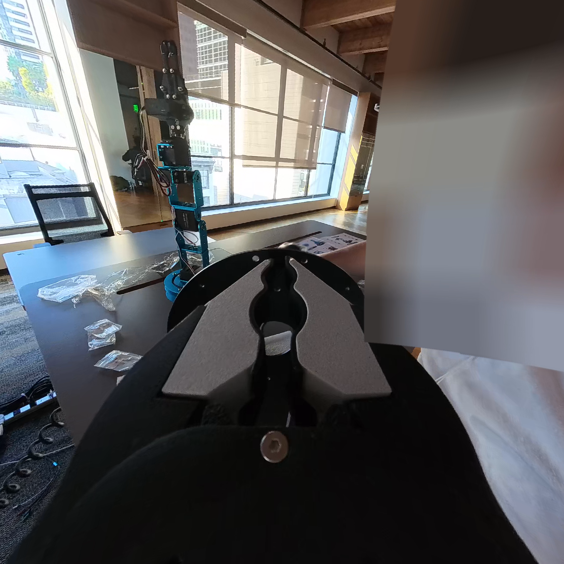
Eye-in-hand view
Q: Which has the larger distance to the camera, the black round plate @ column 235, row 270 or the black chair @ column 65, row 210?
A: The black chair
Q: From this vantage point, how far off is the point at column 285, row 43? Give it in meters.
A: 3.753 meters
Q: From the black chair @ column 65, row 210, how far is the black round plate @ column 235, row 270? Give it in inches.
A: 102.2 inches
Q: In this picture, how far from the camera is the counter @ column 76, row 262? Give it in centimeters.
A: 147.4 centimeters
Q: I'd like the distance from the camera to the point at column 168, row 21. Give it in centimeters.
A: 235.2 centimeters
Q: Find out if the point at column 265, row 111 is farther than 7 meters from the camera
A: No
